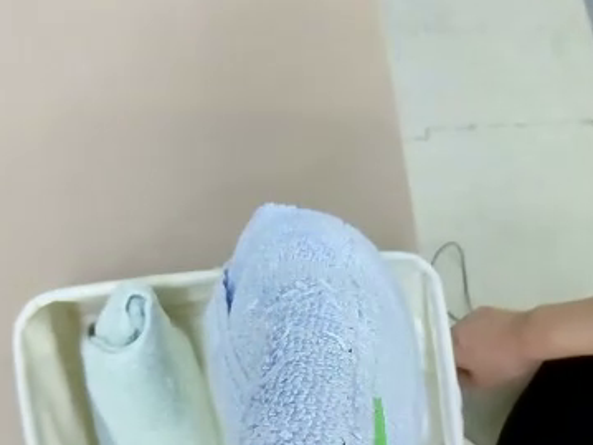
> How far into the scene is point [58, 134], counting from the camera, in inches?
about 19.2 inches
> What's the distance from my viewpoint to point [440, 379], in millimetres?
about 402 millimetres
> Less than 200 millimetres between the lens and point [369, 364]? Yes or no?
yes
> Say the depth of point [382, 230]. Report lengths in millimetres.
about 518 millimetres
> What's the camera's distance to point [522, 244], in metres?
about 1.524 metres
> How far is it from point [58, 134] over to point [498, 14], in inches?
about 58.2 inches
